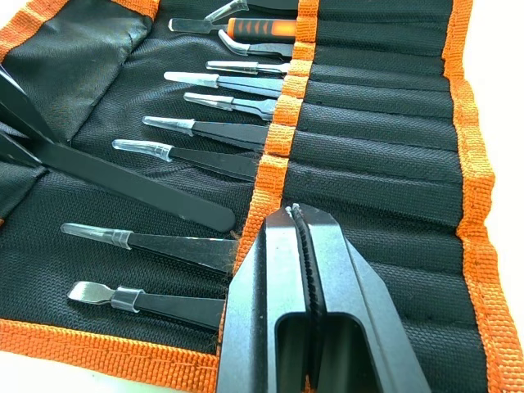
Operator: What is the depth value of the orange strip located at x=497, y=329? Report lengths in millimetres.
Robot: Around 86 millimetres.
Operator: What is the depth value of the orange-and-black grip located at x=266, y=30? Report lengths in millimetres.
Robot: Around 150 millimetres.
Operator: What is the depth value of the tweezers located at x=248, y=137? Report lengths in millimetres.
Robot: Around 130 millimetres.
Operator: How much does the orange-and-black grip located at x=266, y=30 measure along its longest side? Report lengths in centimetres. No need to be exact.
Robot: Around 3 centimetres.
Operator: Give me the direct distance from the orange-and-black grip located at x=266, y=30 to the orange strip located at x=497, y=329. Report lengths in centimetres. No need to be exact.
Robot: Around 14 centimetres.
